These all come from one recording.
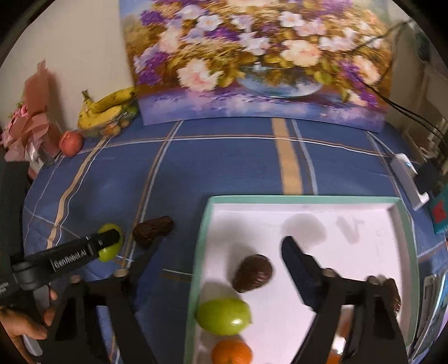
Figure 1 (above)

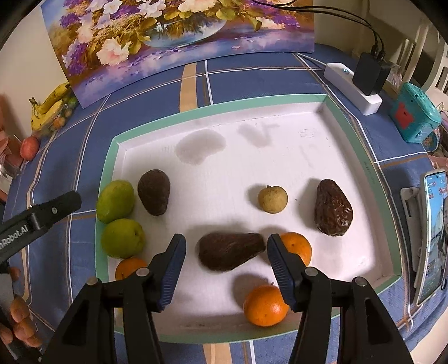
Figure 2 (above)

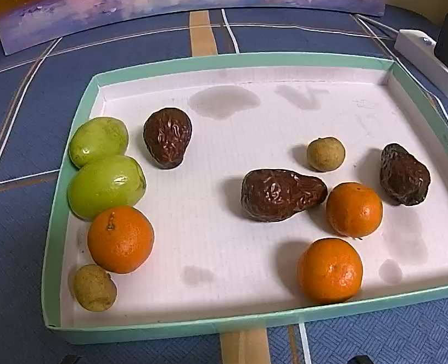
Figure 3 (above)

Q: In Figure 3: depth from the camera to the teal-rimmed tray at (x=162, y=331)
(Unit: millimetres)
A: Maybe 152 millimeters.
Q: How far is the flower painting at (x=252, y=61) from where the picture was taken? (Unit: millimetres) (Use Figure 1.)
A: The camera is 244 millimeters from the flower painting at (x=252, y=61).
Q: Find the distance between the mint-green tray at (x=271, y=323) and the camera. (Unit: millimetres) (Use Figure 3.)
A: 157 millimeters from the camera.
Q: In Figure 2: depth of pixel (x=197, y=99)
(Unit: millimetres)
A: Somewhere near 238 millimeters.
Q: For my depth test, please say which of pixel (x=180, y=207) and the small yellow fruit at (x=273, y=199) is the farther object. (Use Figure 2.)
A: Pixel (x=180, y=207) is the farther one.
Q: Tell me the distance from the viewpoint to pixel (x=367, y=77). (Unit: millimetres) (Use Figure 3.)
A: I'd estimate 314 millimeters.
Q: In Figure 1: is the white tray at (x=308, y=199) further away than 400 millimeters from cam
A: no
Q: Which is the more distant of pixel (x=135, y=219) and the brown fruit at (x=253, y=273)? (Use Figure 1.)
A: Farther: pixel (x=135, y=219)
